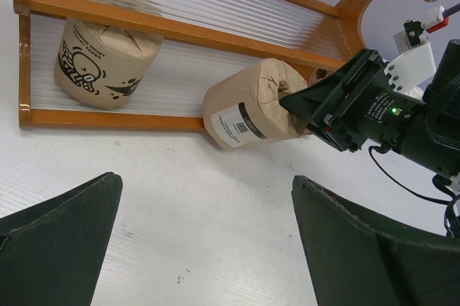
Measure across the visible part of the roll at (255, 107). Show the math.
Real size ≈ 10.1 cm
Opposite edges: (248, 67), (262, 143)
Size in pixels = √((262 − 248)² + (143 − 67)²) = 77 px
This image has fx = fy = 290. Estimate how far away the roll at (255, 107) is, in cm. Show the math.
Depth = focal length × real size ÷ size in pixels = 290 × 10.1 ÷ 77 = 38.0 cm
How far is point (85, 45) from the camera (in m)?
0.29
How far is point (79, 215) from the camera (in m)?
0.11
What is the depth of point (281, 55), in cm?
38.8
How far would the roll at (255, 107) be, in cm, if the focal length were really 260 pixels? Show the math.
Depth = focal length × real size ÷ size in pixels = 260 × 10.1 ÷ 77 = 34.1 cm
